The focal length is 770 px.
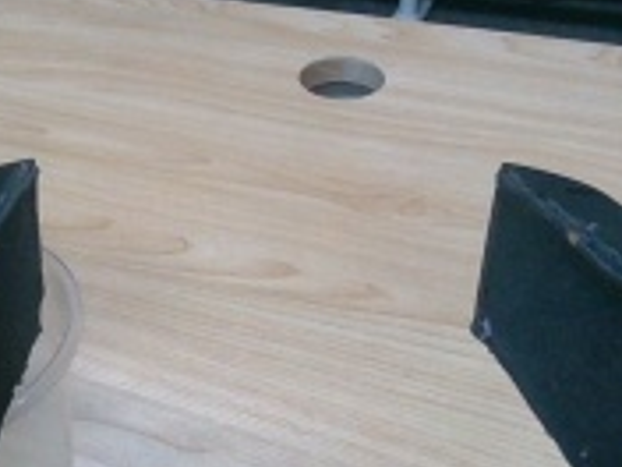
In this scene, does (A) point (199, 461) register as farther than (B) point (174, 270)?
No

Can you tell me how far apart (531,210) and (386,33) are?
0.431 m

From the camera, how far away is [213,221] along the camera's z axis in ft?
1.167

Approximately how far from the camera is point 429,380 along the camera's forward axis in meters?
0.292

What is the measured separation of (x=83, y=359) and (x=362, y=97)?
245mm

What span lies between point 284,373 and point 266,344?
0.015m

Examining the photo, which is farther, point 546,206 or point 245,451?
point 245,451

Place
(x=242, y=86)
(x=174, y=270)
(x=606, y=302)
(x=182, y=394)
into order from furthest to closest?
(x=242, y=86) → (x=174, y=270) → (x=182, y=394) → (x=606, y=302)

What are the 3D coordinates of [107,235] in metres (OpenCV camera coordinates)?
(-0.094, 0.001, 0.347)

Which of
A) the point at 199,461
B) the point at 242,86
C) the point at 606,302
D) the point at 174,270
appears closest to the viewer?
the point at 606,302

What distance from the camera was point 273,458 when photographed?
0.866 feet

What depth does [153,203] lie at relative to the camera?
36.5cm

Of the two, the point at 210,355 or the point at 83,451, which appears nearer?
the point at 83,451

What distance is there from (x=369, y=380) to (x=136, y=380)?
86mm

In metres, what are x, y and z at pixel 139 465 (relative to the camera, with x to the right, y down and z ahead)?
(-0.059, 0.079, 0.259)

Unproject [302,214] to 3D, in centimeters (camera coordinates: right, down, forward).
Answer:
(-0.6, -0.9, 36.2)

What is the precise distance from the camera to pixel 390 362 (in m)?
0.298

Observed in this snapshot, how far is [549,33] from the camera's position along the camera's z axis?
1.784 m

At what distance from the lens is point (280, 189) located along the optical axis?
1.232 feet

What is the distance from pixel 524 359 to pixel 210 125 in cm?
34.2

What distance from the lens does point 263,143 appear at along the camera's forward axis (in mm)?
405

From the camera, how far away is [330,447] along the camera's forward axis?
26.9 cm

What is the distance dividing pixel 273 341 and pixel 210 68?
22.3 centimetres
